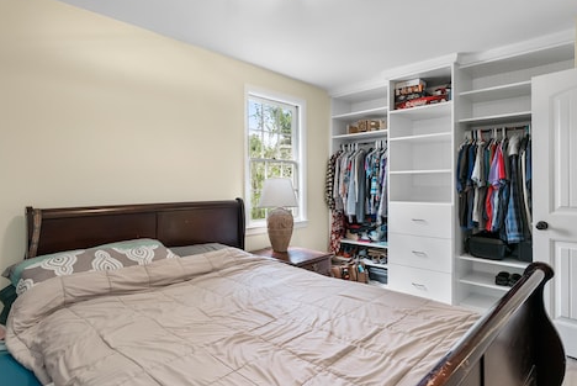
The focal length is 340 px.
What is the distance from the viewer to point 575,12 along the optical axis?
2.39 metres

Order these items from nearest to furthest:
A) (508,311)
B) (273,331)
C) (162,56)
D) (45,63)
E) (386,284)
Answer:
(508,311) < (273,331) < (45,63) < (162,56) < (386,284)

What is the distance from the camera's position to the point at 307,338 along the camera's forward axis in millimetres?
1187

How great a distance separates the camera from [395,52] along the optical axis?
3.00m

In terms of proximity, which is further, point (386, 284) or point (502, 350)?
point (386, 284)

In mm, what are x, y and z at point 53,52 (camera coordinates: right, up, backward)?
(-1426, 847, -2022)

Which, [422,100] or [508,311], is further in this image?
[422,100]

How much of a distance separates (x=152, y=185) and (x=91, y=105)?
0.65m

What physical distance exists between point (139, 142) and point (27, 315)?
1347 mm

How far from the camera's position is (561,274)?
2.37 m

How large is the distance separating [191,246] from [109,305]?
3.54 feet

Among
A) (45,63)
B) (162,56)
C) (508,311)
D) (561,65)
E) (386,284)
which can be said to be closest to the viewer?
(508,311)

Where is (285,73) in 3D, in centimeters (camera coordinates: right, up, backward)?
(-4, 118, -343)

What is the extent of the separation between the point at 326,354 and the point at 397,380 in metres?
0.23

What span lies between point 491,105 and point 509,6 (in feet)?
4.10

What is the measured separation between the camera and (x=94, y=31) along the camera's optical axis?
2198 mm

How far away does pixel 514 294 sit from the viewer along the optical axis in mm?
1125

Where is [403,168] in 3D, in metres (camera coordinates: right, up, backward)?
(1.20, 0.25, -3.66)

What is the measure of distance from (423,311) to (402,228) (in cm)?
204

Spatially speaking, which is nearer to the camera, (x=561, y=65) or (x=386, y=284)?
(x=561, y=65)

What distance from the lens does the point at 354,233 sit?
4137mm

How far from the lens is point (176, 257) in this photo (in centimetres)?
202

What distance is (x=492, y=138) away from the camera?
10.1ft
